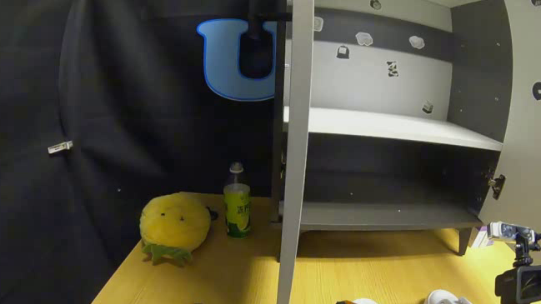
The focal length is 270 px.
Query: Of pixel (262, 283) and pixel (91, 251), which is a longer way from the camera?
Result: pixel (91, 251)
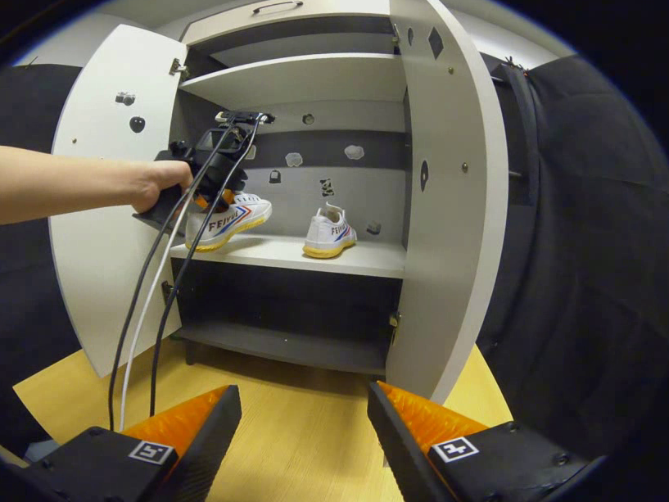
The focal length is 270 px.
Query: Of pixel (297, 139) and pixel (114, 343), which is a longer way from the camera?
Result: pixel (297, 139)
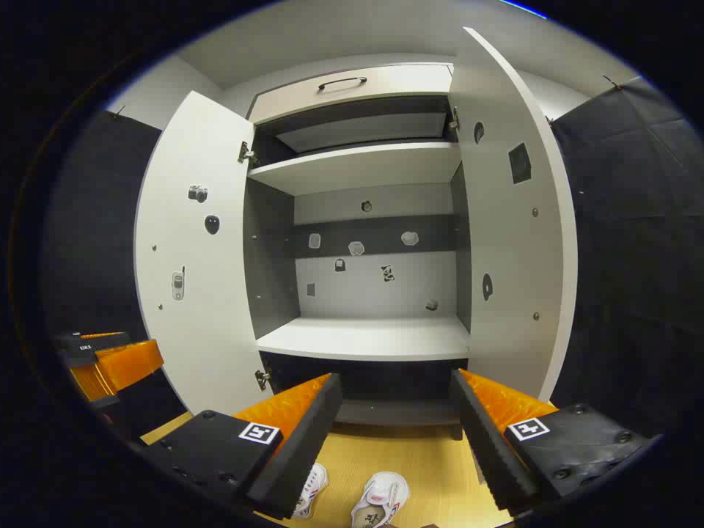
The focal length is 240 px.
Query: Of pixel (514, 287) and pixel (424, 170), which is a longer way from the camera?
Result: pixel (424, 170)
